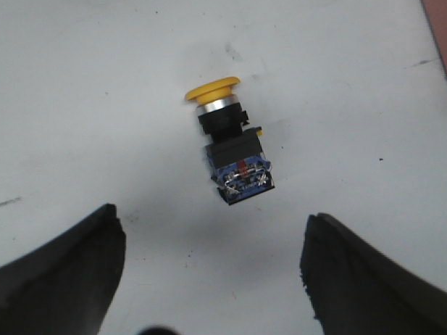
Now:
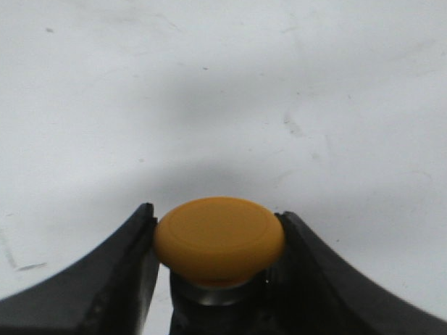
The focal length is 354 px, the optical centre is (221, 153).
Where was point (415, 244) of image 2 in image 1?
[348, 143]
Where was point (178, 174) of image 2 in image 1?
[139, 102]
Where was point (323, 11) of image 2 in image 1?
out of view
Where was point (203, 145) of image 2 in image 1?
[159, 75]
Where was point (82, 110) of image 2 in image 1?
[47, 52]
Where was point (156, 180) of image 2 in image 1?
[120, 109]
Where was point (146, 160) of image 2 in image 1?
[109, 92]
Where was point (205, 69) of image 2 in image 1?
[152, 10]
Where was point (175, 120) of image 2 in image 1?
[131, 54]
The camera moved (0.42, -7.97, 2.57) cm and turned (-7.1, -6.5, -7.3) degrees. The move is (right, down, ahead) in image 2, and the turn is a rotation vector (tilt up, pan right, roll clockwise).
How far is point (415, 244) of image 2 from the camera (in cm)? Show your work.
Same point in image 1: (348, 143)
Lens distortion: small
Corrected for the turn = (348, 143) rotated by (7.1, 6.5, 7.3) degrees = (400, 117)
Shift in y = 117 - 244 = -127 px
Pixels from centre = 117 - 153 = -36 px
Depth = (focal length * move down - pixels from centre * move ahead) / shift = (354 * (-7.97) - (-36) * 2.57) / (-127) = (-2821.38 - (-92.52)) / (-127) = -2728.86 / (-127) = 21.5 cm
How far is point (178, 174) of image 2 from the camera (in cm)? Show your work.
Same point in image 1: (139, 102)
Lens distortion: small
Corrected for the turn = (139, 102) rotated by (7.1, 6.5, 7.3) degrees = (189, 50)
Shift in y = 50 - 174 = -124 px
Pixels from centre = 50 - 153 = -103 px
Depth = (focal length * move down - pixels from centre * move ahead) / shift = (354 * (-7.97) - (-103) * 2.57) / (-124) = (-2821.38 - (-264.71)) / (-124) = -2556.67 / (-124) = 20.6 cm
